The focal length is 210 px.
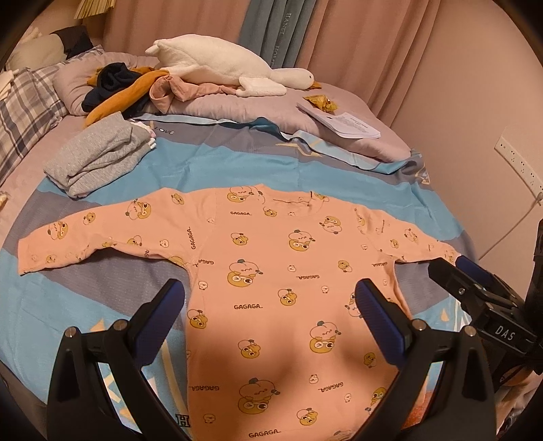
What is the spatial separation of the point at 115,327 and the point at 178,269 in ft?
0.676

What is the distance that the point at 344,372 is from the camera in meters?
0.206

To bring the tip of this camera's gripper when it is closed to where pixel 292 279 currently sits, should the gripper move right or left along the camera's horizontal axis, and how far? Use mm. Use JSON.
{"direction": "right", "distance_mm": 28}

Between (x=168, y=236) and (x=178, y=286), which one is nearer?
(x=178, y=286)

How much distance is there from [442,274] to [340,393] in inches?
7.57

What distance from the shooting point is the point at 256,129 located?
1.864 ft

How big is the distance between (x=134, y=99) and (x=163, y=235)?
0.483 metres

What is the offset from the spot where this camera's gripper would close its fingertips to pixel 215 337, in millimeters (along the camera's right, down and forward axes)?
(-65, 96, 75)

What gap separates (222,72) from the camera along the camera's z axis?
1.946 feet

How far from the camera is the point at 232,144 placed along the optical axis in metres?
0.485

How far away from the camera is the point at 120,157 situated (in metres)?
0.335

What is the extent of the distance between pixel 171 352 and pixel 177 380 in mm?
35

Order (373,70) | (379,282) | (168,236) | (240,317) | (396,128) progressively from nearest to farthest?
1. (240,317)
2. (168,236)
3. (379,282)
4. (373,70)
5. (396,128)

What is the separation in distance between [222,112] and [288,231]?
1.450ft

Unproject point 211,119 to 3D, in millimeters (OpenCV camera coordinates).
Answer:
(-184, -315, 562)

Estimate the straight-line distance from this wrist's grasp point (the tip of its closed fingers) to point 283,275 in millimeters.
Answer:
164

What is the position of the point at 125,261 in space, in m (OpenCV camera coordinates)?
(-0.203, 0.054, 0.233)

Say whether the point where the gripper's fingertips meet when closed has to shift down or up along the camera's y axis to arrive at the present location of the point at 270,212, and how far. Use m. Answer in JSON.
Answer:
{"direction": "up", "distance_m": 0.052}

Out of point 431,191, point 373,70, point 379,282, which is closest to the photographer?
point 379,282

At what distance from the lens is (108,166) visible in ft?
1.047

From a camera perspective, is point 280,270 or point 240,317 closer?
point 240,317

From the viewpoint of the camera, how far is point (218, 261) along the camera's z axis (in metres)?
0.275

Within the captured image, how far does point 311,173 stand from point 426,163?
3.993ft

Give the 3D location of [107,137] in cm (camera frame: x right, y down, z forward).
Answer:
(-33.5, -17.3, 29.9)

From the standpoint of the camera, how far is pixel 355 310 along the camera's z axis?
0.276 metres

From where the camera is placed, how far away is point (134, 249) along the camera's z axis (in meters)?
0.227
